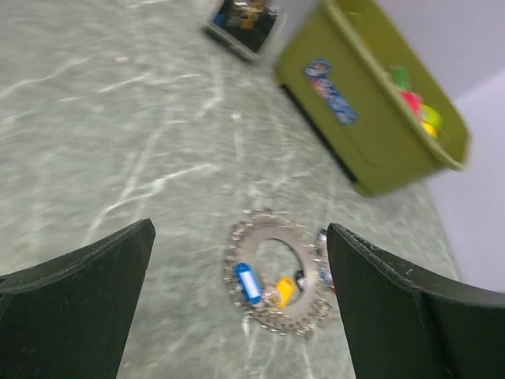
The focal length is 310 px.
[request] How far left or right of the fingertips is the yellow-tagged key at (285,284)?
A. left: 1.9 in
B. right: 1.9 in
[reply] B. right: 1.9 in
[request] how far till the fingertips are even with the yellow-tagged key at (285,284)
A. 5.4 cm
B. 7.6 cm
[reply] B. 7.6 cm
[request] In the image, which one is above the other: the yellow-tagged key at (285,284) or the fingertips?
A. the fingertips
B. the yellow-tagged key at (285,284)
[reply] A. the fingertips
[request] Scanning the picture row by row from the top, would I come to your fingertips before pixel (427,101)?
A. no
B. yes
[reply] A. no
